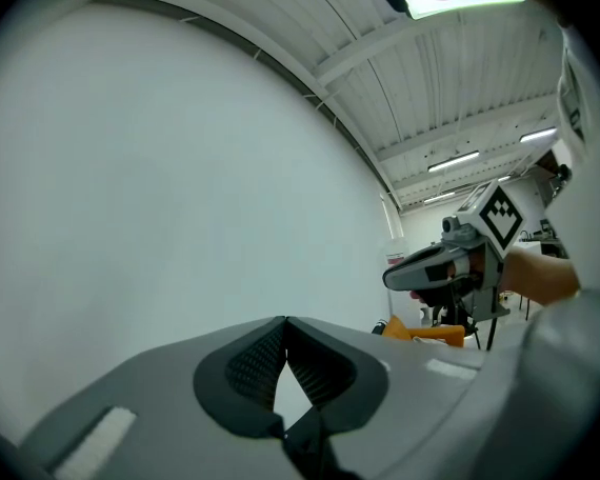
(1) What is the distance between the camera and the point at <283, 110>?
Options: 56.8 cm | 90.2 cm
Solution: 90.2 cm
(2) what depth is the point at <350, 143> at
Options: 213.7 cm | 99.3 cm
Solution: 213.7 cm
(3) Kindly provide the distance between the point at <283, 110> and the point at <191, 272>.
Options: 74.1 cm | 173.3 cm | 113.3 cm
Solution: 113.3 cm
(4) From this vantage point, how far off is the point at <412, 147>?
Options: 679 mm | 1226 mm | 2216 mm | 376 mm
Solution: 2216 mm
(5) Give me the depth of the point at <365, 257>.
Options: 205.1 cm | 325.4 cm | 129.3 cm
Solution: 129.3 cm
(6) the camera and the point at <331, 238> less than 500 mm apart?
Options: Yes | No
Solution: No
